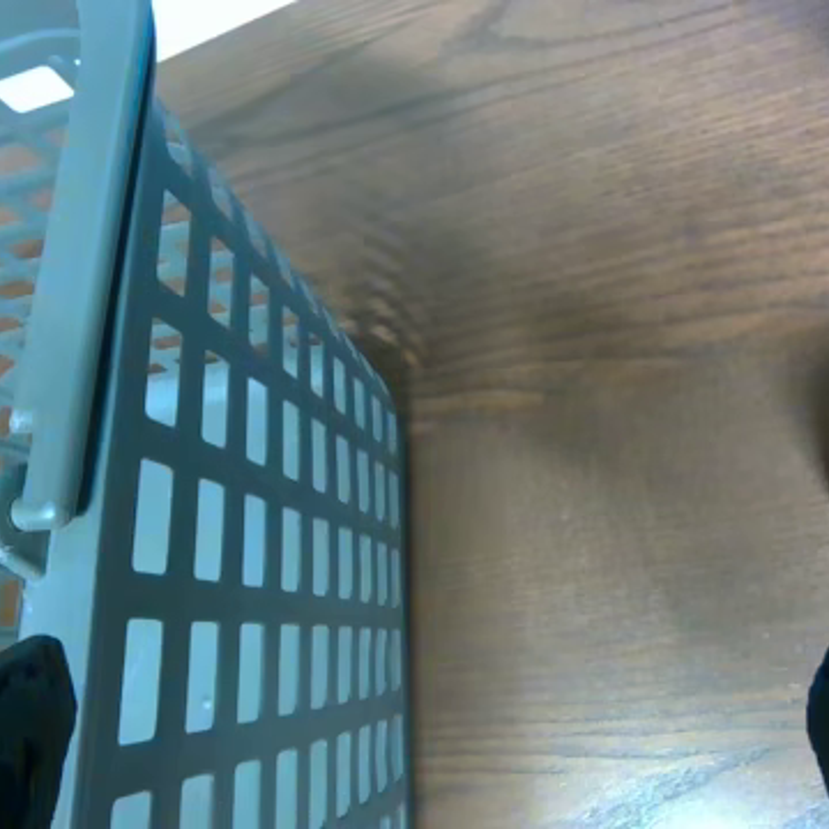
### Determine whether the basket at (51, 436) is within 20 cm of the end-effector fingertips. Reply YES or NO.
YES.

